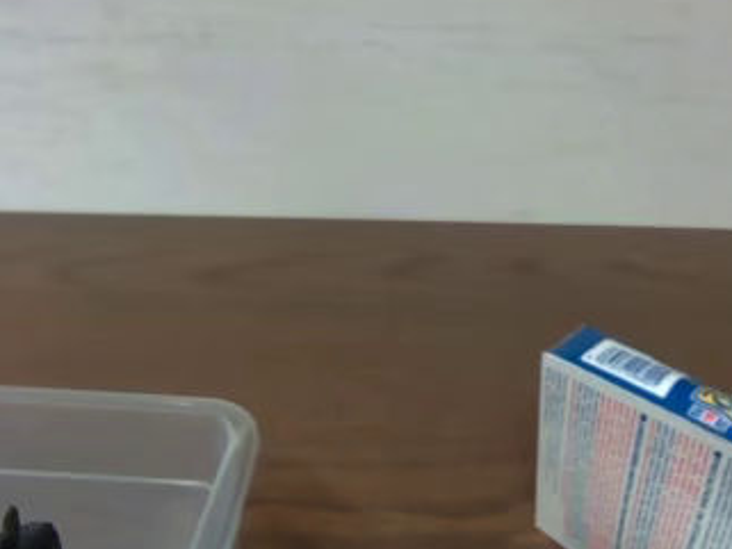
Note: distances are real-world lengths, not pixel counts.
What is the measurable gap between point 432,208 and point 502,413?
0.251 meters

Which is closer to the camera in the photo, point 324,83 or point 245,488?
point 245,488

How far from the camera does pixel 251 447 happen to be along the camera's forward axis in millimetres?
232

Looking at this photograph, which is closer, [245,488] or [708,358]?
[245,488]

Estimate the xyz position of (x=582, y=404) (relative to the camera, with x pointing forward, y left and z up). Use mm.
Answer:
(261, -79, -47)

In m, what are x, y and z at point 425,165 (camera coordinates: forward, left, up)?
(0.590, -0.048, 0.086)

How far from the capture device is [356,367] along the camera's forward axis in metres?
0.434

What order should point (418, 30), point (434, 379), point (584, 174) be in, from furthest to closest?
point (584, 174) > point (418, 30) > point (434, 379)

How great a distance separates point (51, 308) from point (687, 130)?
47.9 cm

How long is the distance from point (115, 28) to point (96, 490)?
40.3 cm

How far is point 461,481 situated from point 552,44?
0.343 m

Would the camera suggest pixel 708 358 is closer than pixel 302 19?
Yes

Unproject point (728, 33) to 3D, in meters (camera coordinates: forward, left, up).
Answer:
(0.530, -0.266, 0.177)

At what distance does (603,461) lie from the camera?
0.264m

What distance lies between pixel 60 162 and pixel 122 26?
0.125m

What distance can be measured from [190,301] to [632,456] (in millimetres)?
335

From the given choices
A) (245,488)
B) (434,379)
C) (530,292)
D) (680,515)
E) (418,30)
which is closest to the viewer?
(245,488)

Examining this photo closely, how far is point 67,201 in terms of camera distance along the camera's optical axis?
0.628m

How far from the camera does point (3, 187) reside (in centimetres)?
62.8

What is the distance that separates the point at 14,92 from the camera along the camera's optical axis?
0.588 m

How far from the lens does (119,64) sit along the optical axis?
572 mm

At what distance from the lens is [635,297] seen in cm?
50.3

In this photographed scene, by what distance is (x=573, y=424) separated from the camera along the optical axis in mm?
269
